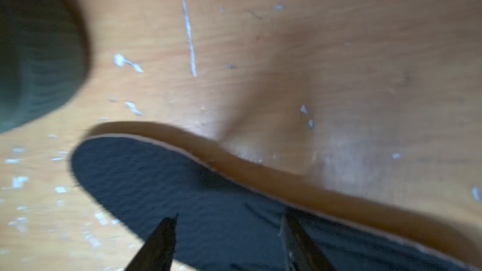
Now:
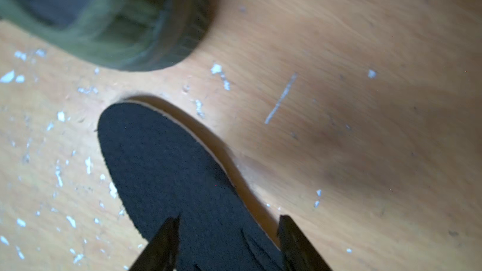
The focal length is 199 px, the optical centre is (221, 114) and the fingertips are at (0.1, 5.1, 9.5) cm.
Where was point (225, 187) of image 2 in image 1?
[203, 172]
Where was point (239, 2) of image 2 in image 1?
out of view
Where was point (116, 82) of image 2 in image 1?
[69, 135]
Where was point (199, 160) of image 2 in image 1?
[163, 159]
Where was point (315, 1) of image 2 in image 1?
out of view
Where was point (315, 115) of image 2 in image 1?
[235, 25]
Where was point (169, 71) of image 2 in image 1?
[90, 93]
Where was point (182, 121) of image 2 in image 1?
[127, 131]
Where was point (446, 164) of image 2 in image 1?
out of view
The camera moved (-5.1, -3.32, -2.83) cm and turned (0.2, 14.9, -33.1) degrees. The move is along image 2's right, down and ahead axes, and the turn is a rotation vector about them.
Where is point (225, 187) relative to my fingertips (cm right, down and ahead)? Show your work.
Same point in image 1: (203, 172)
Lens distortion: small
Without the rotation = (203, 172) rotated by (-0.2, -14.9, 33.1) degrees = (119, 141)
Disparity in x = 119 - 225 = -106 px
Pixels from centre = 119 - 221 = -102 px
Depth = (focal length · move right - pixels from centre · move ahead) / disparity = (199 · (-5.1) - (-102) · (-2.83)) / (-106) = (-1014.9 - 288.66) / (-106) = -1303.56 / (-106) = 12.3 cm
Right of the camera ≈ 0.3 cm
Down from the camera ≈ 4.2 cm
Offset = (right, down, depth) - fingertips = (0.3, 4.2, 12.3) - (0.1, 5.1, 9.5) = (0.2, -0.9, 2.8) cm
Between the fingers? no
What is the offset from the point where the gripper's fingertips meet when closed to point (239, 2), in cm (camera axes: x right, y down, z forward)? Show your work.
Same point in image 1: out of view, so can't triangulate
Depth by eye ≈ 10.9 cm
Right of the camera ≈ 1.0 cm
Down from the camera ≈ -5.7 cm
Offset = (right, down, depth) - fingertips = (1.0, -5.7, 10.9) - (0.1, 5.1, 9.5) = (0.9, -10.8, 1.4) cm
Between the fingers? no
